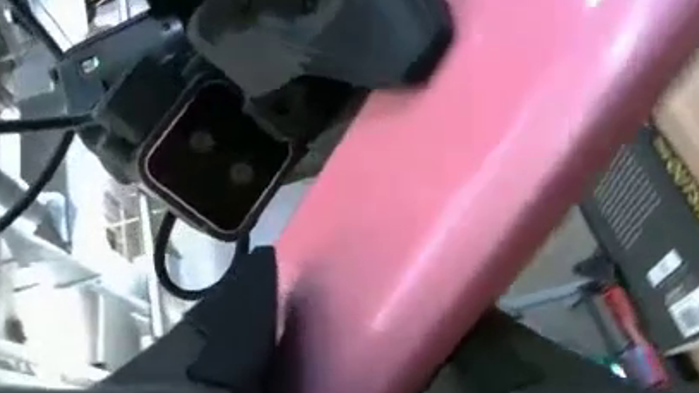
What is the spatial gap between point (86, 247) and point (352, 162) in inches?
158.84

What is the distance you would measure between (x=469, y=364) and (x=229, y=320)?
0.031 meters

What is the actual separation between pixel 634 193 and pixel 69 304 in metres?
3.976

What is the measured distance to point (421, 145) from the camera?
10.0 cm

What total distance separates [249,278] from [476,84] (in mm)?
48

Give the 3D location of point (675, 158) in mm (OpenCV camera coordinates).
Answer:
(254, -30, 466)

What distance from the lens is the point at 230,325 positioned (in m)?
0.072

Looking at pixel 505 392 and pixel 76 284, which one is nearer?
pixel 505 392

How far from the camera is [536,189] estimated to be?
0.070 m

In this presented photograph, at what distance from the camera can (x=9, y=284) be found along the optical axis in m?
3.316

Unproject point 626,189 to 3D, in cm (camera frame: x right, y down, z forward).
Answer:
(24.5, -0.7, 52.8)

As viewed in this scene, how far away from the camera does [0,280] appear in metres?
3.266

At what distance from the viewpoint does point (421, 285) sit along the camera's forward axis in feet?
0.244

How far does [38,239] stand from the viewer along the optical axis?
10.635ft

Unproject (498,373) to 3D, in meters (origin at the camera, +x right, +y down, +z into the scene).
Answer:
(0.017, 0.020, 0.066)

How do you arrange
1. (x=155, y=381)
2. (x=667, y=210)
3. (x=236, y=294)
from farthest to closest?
(x=667, y=210)
(x=236, y=294)
(x=155, y=381)

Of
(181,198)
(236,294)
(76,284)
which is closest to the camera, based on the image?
(236,294)

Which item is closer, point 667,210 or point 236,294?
point 236,294

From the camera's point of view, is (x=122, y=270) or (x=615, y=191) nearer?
(x=615, y=191)

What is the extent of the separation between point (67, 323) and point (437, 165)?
417.2 centimetres

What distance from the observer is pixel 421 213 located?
0.083m

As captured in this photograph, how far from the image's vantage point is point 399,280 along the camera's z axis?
78mm

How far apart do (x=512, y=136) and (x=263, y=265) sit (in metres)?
0.046
